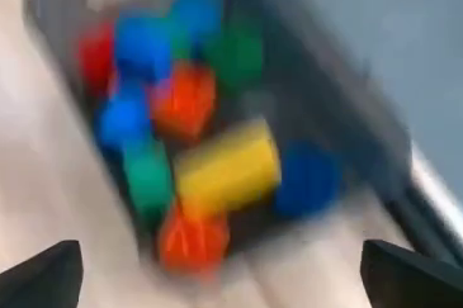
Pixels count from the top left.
* **real length of the small square green block at (147, 170) (cm):** 4.4
* **gripper opening for the small square green block at (147, 170) (cm):** 2.6
* **distance from camera to the small square green block at (147, 170) (cm):** 23.6
* **the small blue block at (308, 189) depth value (cm):** 24.1
* **breadth of the small blue block at (308, 189) (cm):** 3.3
